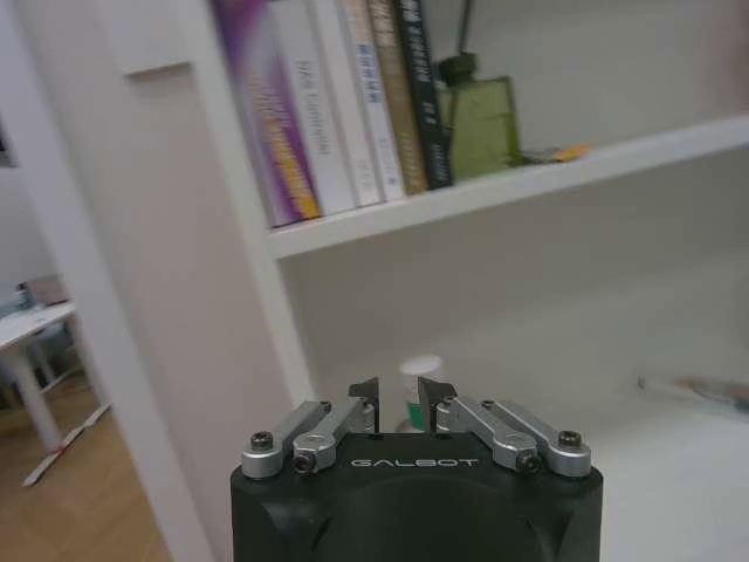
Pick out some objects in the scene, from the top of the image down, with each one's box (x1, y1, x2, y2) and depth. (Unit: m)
- white book: [308, 0, 382, 206]; 0.365 m
- white book: [268, 0, 356, 215]; 0.388 m
- brown book: [367, 0, 427, 196]; 0.369 m
- white book: [339, 0, 406, 201]; 0.365 m
- purple book: [211, 0, 319, 226]; 0.365 m
- black book: [391, 0, 453, 190]; 0.392 m
- green glass bottle: [438, 0, 522, 180]; 0.453 m
- white desk: [0, 303, 105, 452]; 2.518 m

